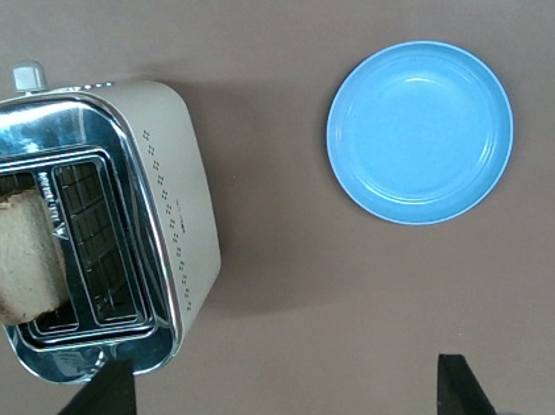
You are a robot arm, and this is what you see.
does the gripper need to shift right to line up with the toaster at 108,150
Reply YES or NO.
NO

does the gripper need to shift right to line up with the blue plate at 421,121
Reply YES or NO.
YES

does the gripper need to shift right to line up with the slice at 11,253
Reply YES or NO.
NO

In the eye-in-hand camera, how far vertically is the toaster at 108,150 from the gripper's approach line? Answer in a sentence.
Go 0.059 metres up.

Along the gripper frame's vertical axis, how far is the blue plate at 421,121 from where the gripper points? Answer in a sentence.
The gripper should go 0.083 metres up.

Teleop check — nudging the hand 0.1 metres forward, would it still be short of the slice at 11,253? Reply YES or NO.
YES

